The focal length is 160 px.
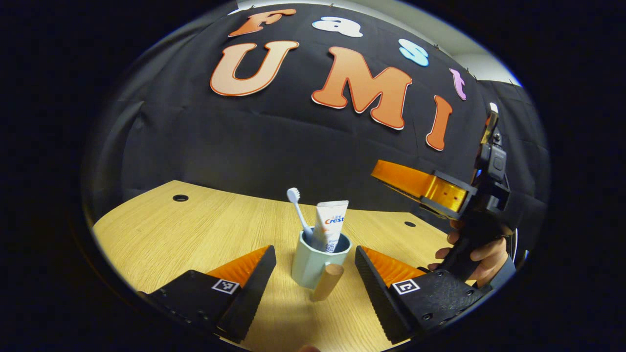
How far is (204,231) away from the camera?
270 mm

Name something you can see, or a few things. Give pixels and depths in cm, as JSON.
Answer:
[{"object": "pale blue-green cup", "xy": [313, 266], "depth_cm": 17.9}, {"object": "white toothpaste tube", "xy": [328, 228], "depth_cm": 17.0}, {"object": "desktop", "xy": [195, 230], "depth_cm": 26.2}]

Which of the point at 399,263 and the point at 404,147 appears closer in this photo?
the point at 399,263

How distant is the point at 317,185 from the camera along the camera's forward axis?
1.804 ft

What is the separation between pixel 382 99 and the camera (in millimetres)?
466

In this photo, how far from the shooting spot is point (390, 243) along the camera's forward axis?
37.1 centimetres

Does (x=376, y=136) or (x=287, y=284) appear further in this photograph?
(x=376, y=136)

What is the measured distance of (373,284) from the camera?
0.081m

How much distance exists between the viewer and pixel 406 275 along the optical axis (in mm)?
75

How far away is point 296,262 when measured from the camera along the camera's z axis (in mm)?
204

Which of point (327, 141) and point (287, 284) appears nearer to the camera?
point (287, 284)

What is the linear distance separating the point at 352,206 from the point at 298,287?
44.6 cm

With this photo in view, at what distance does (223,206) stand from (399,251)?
0.526 m

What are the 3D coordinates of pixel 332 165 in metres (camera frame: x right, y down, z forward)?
(0.071, -0.055, 0.532)

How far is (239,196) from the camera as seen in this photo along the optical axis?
0.511 metres

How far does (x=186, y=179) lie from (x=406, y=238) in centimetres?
83.0

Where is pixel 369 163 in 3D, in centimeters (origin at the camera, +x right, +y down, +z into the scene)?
(21.4, -6.8, 54.6)

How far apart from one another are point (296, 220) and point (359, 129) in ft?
1.313
